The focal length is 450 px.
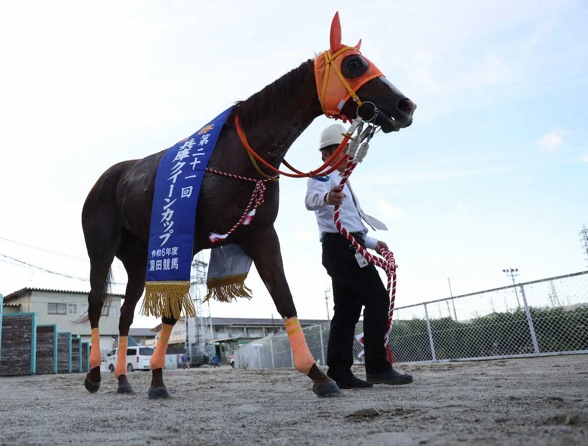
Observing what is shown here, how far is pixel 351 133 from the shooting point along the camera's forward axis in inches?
108

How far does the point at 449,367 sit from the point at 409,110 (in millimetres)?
4669

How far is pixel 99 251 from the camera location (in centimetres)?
402

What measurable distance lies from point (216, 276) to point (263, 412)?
5.12ft

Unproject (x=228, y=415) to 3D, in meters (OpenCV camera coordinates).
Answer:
(-0.28, 0.84, 1.94)

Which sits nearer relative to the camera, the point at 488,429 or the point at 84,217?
the point at 488,429

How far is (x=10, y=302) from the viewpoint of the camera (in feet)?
118

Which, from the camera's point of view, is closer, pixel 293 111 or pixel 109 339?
pixel 293 111

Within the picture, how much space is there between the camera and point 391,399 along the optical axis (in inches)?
87.5

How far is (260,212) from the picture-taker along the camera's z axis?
9.62 feet

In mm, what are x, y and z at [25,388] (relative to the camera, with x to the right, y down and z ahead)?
(-3121, 1921, 5176)

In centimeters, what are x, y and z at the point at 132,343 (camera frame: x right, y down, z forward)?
(-1625, 1215, 4484)

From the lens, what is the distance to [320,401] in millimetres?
2305

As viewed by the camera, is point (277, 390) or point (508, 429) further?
point (277, 390)

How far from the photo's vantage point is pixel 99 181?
13.6 ft

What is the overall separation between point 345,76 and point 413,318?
25.1ft

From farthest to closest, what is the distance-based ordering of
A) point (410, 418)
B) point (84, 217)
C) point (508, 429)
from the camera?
1. point (84, 217)
2. point (410, 418)
3. point (508, 429)

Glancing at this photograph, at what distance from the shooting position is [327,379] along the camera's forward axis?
2.63 meters

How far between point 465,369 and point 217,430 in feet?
14.5

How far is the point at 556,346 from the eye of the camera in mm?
7301

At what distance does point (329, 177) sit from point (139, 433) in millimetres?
2374

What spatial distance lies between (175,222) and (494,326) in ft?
23.0

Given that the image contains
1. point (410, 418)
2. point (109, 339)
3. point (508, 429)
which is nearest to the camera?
point (508, 429)
